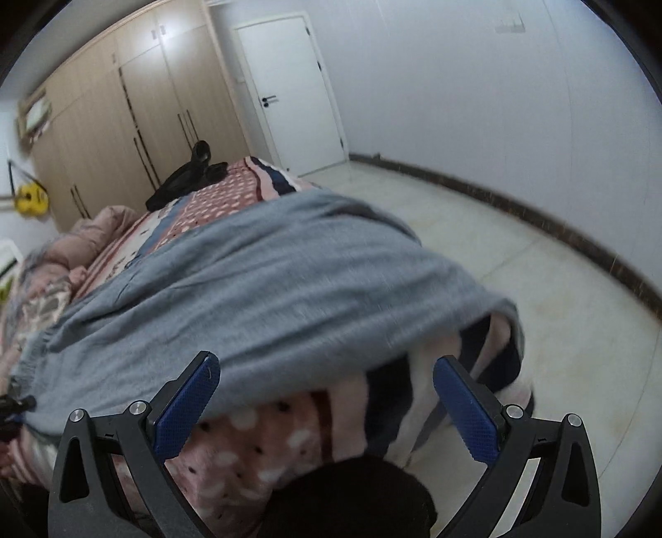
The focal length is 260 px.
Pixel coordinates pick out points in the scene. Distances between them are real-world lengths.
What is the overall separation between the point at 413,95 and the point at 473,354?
6.066 ft

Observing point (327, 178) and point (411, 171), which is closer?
point (411, 171)

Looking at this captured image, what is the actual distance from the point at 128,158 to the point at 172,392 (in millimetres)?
2404

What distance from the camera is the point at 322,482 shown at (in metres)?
0.18

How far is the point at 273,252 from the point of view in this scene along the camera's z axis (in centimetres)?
21.3

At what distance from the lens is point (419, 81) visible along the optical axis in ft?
3.94

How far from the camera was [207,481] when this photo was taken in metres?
0.14

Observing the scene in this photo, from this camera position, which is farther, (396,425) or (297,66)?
(297,66)

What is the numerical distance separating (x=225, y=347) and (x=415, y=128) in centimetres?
194.9

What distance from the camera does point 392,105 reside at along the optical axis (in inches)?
63.34

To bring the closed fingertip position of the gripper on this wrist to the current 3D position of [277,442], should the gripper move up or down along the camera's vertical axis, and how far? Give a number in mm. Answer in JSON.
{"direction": "down", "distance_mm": 73}

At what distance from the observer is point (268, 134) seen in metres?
2.36

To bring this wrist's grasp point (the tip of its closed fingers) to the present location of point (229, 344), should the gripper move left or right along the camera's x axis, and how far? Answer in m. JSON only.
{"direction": "left", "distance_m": 0.067}

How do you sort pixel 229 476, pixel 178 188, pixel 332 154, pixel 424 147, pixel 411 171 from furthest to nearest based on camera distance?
pixel 332 154 > pixel 411 171 > pixel 424 147 > pixel 178 188 > pixel 229 476

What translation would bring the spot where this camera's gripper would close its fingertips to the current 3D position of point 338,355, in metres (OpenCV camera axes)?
(0.007, 0.006, 0.014)

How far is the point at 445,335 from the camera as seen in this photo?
0.503ft

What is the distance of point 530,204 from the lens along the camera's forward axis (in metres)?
0.95

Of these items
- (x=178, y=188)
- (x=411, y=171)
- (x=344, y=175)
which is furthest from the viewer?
(x=344, y=175)

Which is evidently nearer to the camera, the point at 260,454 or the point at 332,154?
the point at 260,454

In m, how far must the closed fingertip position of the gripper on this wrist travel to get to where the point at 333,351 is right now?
0.01

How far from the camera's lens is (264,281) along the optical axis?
19.2 centimetres

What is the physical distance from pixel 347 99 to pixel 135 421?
285.5 centimetres

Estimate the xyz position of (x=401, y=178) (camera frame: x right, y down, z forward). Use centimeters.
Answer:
(62.0, -83.6, 187.3)

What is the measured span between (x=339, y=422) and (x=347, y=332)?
0.241 feet

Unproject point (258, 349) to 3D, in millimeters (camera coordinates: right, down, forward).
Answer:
(-42, 42, 153)

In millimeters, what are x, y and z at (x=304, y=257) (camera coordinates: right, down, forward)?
(-16, -19, 200)

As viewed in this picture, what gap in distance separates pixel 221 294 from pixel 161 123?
2235 millimetres
